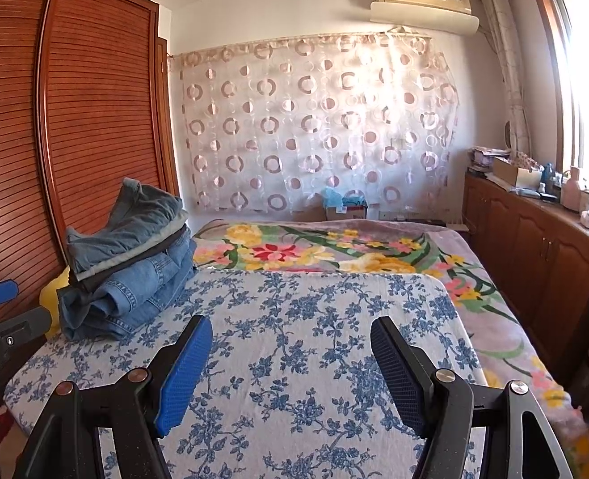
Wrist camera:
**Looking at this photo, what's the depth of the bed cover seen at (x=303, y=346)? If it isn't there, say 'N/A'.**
about 381mm

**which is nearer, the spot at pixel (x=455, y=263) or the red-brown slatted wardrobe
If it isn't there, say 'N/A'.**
the red-brown slatted wardrobe

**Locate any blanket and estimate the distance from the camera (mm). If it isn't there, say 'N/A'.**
(x=338, y=248), 1282mm

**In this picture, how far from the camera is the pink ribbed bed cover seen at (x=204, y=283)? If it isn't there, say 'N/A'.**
N/A

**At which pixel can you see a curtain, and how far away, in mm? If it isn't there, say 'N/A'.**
(x=316, y=122), 2035mm

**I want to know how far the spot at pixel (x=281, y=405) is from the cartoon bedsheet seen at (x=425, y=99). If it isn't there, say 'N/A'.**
N/A

